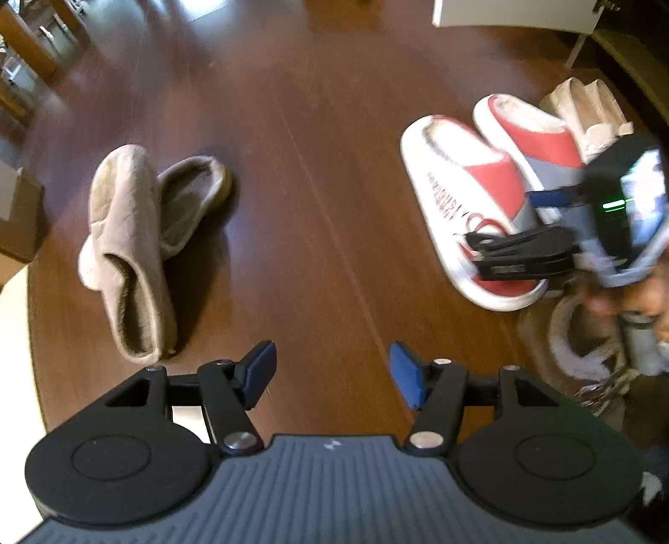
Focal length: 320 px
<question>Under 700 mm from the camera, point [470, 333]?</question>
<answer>yes</answer>
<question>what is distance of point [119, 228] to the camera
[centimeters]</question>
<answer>28.1 cm</answer>
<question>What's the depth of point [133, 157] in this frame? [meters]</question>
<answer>0.304 m</answer>
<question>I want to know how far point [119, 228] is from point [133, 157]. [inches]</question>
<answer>3.7 in</answer>
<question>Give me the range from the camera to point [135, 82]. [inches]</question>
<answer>20.5 in</answer>
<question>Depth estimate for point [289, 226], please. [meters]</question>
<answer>0.387 m</answer>
